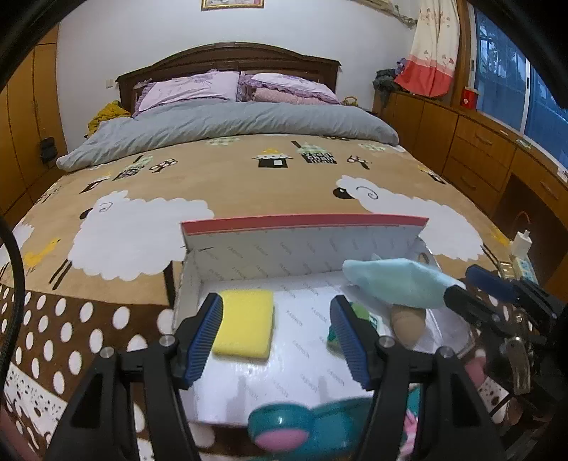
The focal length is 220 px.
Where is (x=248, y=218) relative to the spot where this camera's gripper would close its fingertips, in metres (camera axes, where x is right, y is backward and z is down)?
(-0.024, -0.063, -0.057)

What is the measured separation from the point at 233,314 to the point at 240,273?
2.45 inches

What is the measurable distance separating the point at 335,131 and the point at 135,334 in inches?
37.47

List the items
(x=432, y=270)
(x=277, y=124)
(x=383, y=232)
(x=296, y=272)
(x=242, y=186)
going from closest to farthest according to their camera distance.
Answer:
1. (x=432, y=270)
2. (x=383, y=232)
3. (x=296, y=272)
4. (x=242, y=186)
5. (x=277, y=124)

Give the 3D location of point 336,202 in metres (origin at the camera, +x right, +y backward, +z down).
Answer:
(0.116, -0.391, -0.075)

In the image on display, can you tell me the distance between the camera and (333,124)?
2.658 ft

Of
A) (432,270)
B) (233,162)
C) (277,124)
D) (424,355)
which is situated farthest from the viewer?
(277,124)

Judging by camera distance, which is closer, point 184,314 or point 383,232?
point 184,314

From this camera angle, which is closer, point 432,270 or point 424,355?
point 424,355

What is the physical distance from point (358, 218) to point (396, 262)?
0.059m

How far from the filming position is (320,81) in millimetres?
1600

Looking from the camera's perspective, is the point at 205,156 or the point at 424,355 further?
the point at 205,156

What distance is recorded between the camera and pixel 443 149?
113.0cm

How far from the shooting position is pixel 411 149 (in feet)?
4.755

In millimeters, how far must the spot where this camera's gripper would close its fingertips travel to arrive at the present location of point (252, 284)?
123

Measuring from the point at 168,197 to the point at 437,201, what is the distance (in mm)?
652

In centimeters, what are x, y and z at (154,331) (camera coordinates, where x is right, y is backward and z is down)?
(-12.8, -19.1, 9.4)

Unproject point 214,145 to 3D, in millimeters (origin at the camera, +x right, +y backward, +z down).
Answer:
(-209, -685, -338)

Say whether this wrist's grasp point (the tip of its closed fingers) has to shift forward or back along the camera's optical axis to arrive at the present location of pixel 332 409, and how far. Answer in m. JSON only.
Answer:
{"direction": "back", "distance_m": 0.041}

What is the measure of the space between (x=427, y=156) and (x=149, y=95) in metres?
2.106

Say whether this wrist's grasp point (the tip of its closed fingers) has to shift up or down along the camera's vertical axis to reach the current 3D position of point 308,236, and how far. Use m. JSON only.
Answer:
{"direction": "up", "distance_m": 0.041}

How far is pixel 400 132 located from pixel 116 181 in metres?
2.066

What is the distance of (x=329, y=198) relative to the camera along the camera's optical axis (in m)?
0.403

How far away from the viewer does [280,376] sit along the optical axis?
6.77 inches

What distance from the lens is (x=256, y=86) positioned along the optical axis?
1.159 meters

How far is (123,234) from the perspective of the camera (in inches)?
12.25

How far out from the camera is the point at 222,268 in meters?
0.237
